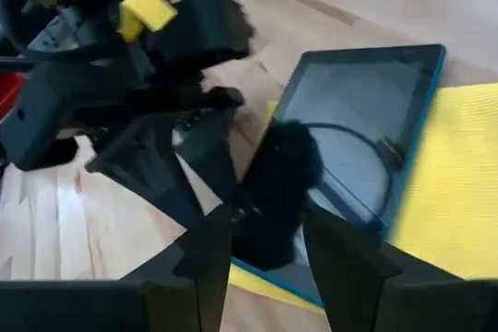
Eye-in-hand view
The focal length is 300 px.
Depth-wise, along the approach, the yellow microfiber cloth @ (468, 224) lies in front of the fingers by 5 cm.
Depth aside, aligning with the yellow microfiber cloth @ (468, 224) needs a move of 11 cm right and 3 cm down.
